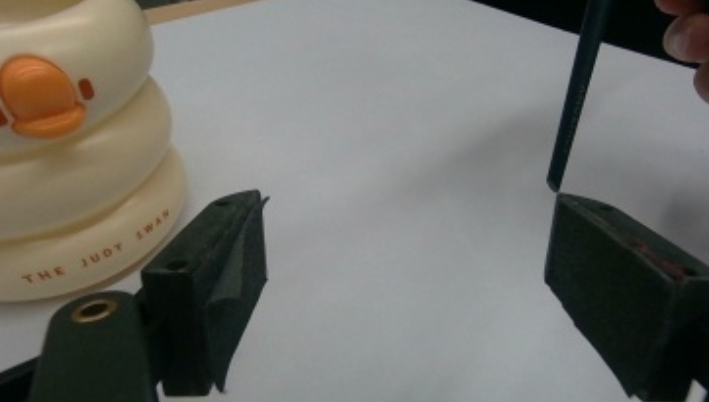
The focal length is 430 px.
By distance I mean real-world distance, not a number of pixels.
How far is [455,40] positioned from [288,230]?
1.012 ft

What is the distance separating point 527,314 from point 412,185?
0.094 metres

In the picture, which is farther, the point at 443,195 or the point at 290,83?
the point at 290,83

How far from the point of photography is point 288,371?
6.05 inches

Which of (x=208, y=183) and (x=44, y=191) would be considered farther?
(x=208, y=183)

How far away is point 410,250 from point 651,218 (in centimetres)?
14.7

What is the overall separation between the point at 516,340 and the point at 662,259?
0.112 m

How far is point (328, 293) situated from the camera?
0.180m

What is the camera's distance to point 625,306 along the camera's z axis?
0.245 feet

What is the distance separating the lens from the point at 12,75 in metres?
0.112

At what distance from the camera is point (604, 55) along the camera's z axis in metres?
0.431

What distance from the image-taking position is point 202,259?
0.227 feet

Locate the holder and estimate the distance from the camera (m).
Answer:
(46, 132), 0.120 m

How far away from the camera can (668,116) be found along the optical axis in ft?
1.112

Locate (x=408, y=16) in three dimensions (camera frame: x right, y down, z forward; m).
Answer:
(0.059, -0.202, 0.463)

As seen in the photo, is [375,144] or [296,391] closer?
[296,391]

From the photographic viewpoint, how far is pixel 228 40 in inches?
14.63

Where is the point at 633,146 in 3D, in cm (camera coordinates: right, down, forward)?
(20.0, -3.9, 29.7)
